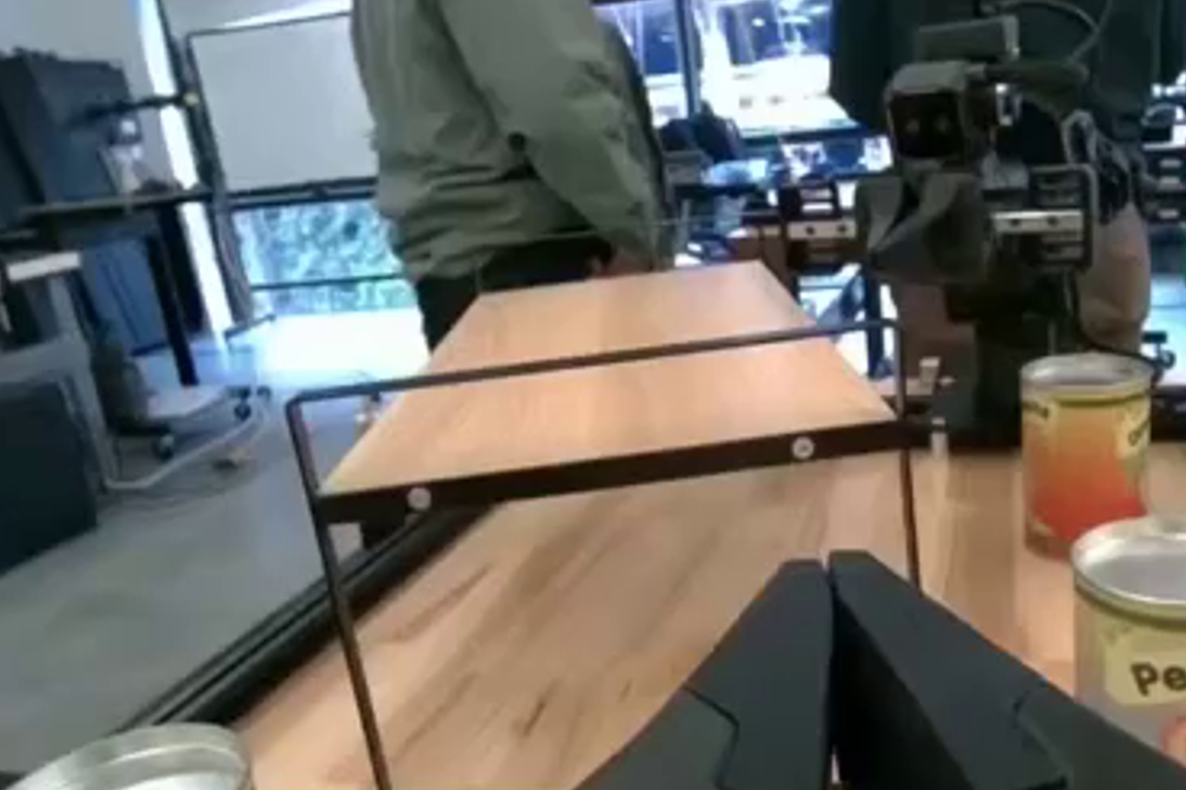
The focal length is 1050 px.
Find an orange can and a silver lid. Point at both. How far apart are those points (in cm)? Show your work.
Orange can: at (1081, 390), depth ~ 52.7 cm
Silver lid: at (1174, 566), depth ~ 34.7 cm
Offset across the image ~ 7.1 cm
Depth offset = 52.7 - 34.7 = 18.0 cm
Straight-line distance = sqrt(offset across the image**2 + depth offset**2) = sqrt(7.1**2 + 18.0**2) = 19.3 cm
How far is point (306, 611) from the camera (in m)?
0.560
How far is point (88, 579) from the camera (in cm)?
278.4
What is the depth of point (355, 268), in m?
4.333
